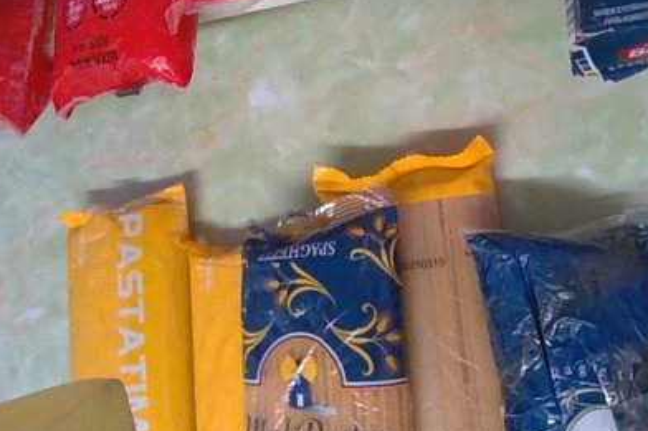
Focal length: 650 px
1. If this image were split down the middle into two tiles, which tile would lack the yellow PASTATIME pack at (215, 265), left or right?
Right
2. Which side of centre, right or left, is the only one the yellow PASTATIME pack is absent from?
Right
